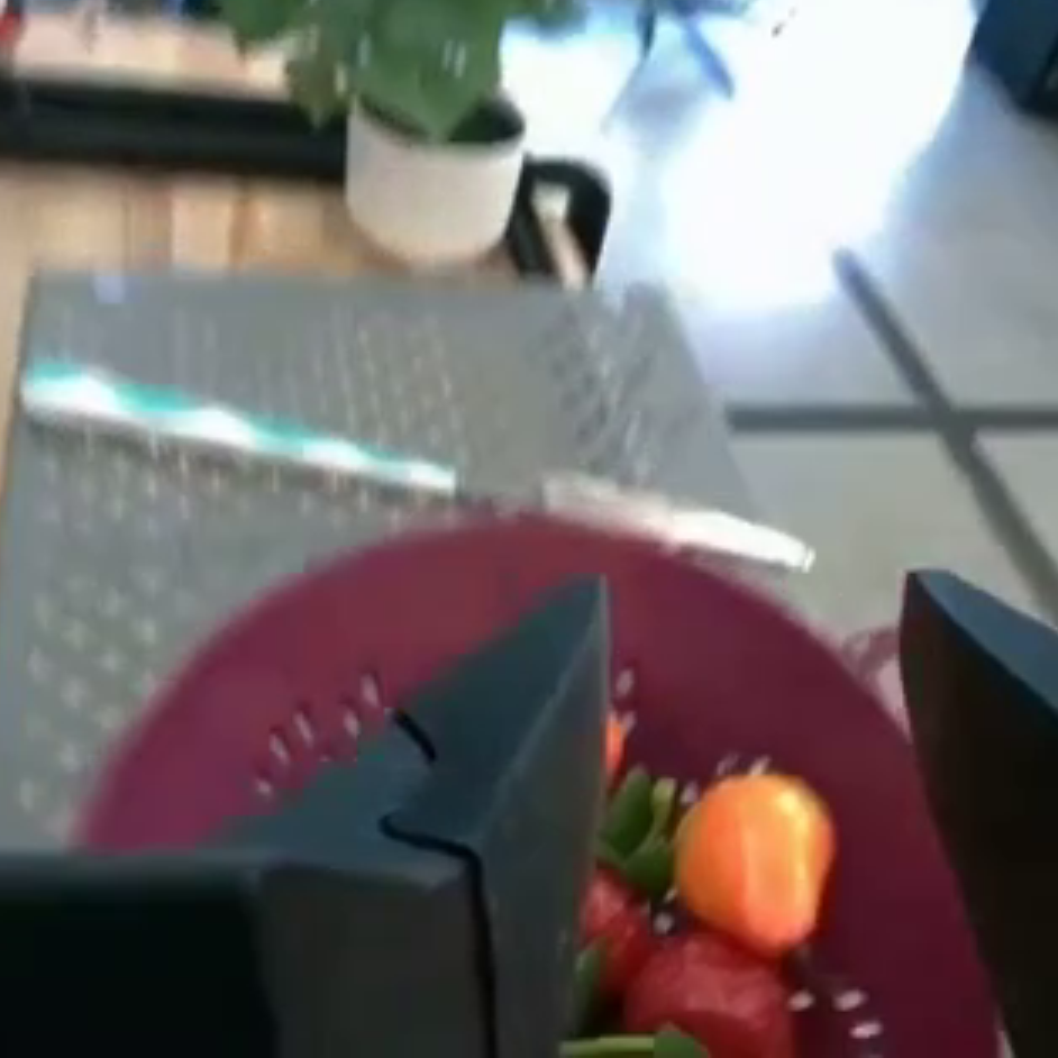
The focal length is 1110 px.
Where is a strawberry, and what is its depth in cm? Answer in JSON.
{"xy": [705, 988], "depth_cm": 19.6}
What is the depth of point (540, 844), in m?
0.075
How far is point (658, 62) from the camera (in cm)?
296.0
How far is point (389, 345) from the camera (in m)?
0.361
